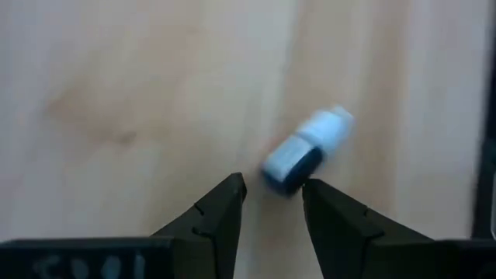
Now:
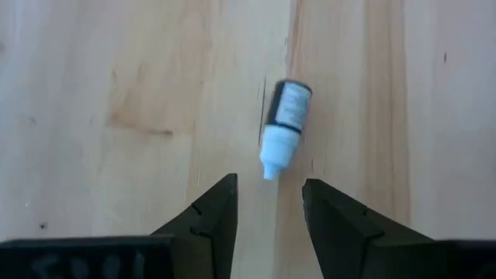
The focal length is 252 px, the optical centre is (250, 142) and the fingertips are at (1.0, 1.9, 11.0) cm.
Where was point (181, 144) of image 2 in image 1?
[144, 146]
